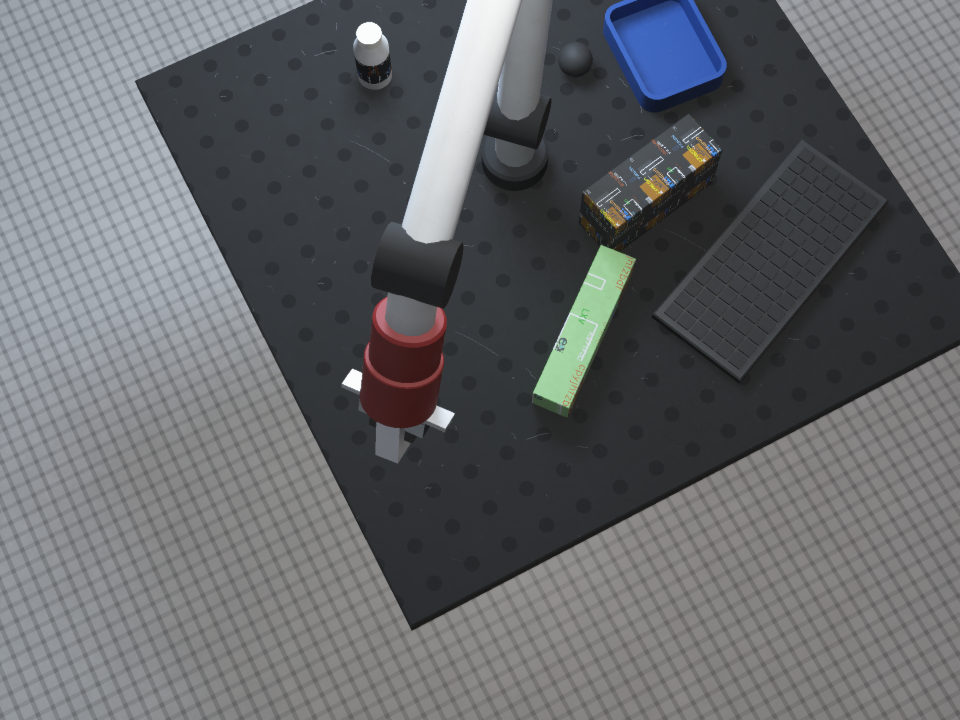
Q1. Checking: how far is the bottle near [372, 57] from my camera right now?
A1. approx. 6.0 feet

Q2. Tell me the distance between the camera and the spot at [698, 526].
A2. approx. 8.1 feet

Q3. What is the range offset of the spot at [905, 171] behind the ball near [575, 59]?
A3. approx. 2.6 feet

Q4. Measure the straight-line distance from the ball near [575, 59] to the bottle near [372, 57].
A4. approx. 0.8 feet

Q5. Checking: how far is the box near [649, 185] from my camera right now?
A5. approx. 5.8 feet

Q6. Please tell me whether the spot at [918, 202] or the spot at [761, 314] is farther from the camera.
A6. the spot at [918, 202]

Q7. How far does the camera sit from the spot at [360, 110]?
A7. approx. 6.2 feet

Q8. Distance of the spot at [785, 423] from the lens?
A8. approx. 5.8 feet

